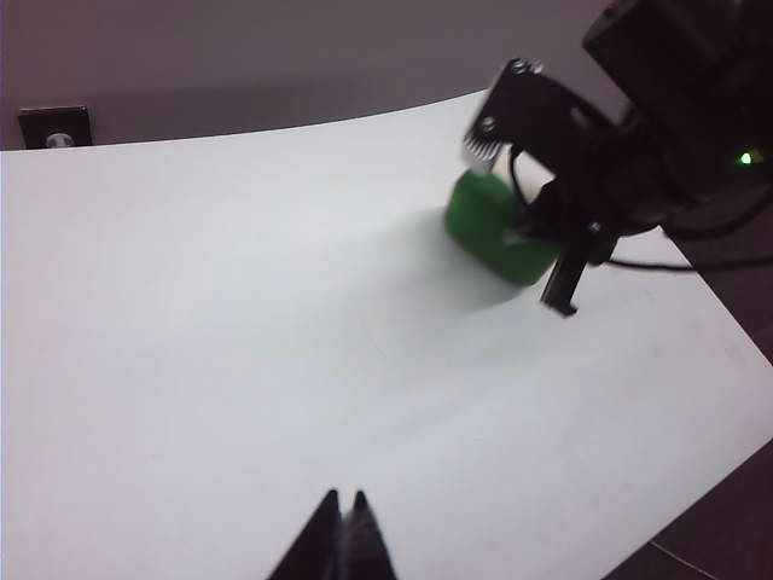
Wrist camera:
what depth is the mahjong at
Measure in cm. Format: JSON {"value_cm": 43.4}
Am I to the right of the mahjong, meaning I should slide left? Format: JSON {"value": false}
